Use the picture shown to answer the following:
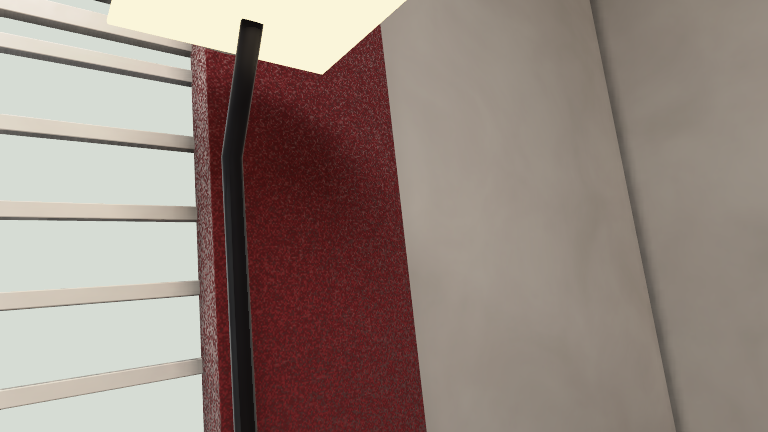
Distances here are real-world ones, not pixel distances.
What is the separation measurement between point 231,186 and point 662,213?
5.022 feet

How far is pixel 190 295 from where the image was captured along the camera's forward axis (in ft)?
2.25

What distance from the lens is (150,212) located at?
676 mm

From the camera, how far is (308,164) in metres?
0.77

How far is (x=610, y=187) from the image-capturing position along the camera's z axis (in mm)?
1593

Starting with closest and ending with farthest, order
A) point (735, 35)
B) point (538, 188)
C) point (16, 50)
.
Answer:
1. point (16, 50)
2. point (538, 188)
3. point (735, 35)

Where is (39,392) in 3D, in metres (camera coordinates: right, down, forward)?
(-0.416, 0.213, 0.561)

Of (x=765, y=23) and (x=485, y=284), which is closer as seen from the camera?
(x=485, y=284)

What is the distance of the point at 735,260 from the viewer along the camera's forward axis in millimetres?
1425

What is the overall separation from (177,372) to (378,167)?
1.525 feet

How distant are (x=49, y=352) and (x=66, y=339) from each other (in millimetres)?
22

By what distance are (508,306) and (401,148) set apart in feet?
1.56

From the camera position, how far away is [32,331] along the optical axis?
1.908ft

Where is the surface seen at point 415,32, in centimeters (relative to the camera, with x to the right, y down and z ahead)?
(7.8, -45.3, 114.7)

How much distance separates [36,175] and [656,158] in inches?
68.09

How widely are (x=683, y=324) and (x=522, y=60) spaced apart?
1.01 m

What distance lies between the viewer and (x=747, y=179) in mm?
1405

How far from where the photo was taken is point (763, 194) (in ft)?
4.51

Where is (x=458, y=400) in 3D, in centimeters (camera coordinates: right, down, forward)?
(15.9, 39.4, 99.1)

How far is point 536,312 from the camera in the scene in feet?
3.97

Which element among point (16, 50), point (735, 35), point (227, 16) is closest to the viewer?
point (227, 16)

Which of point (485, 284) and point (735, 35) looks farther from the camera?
point (735, 35)

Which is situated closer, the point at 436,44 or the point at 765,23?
the point at 436,44
